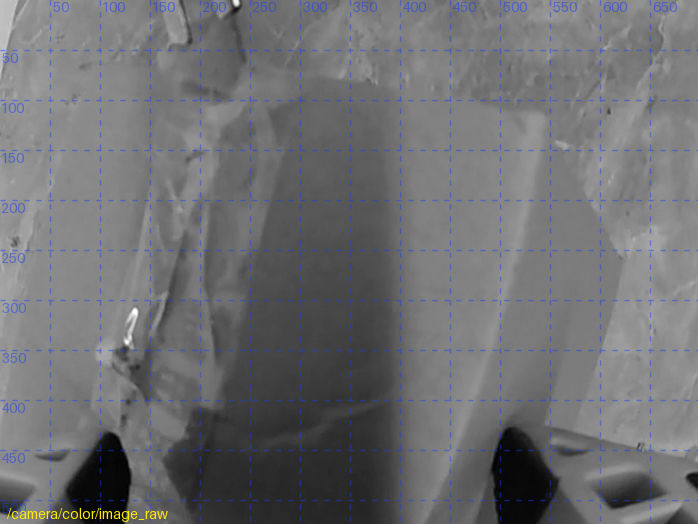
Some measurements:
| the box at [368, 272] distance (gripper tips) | 3.4 cm |
